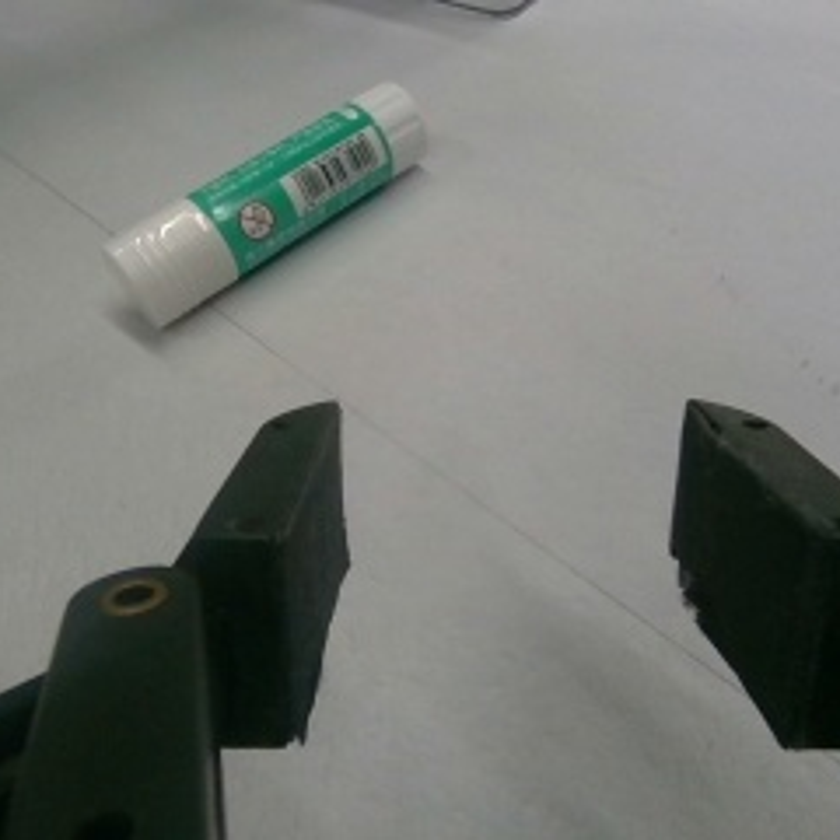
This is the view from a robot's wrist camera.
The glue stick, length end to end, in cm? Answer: ~9.6cm
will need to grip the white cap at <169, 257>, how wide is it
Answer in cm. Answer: ~2.6cm
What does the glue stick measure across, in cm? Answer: ~2.3cm
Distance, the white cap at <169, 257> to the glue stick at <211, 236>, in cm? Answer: ~1.2cm
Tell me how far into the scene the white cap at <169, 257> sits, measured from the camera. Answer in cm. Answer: ~19.2cm
